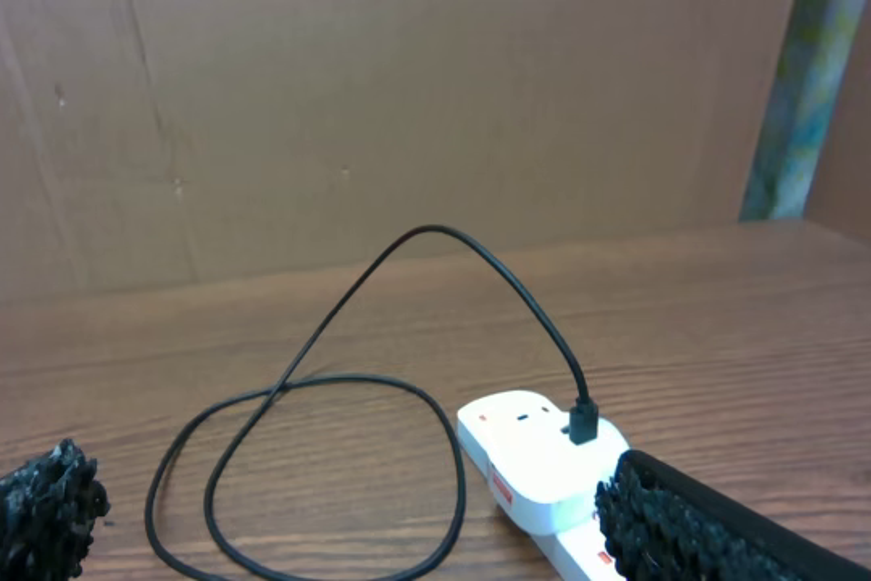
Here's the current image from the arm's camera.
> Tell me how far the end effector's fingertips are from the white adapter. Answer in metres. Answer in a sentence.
The gap between the jaw tips and the white adapter is about 0.207 metres.
